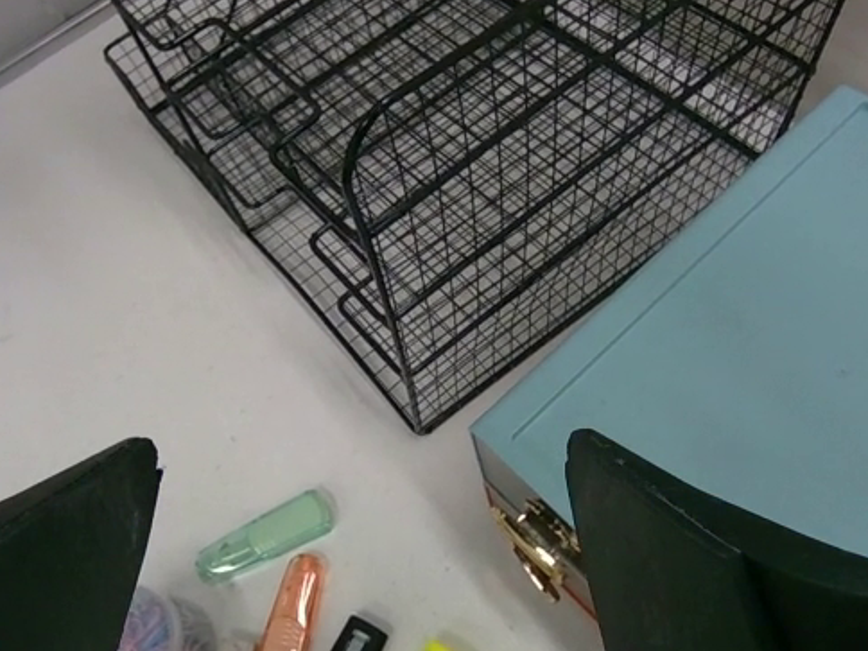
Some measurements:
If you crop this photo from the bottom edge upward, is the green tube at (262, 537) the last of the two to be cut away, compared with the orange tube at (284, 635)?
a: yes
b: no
a
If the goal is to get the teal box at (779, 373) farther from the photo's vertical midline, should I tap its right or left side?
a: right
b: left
b
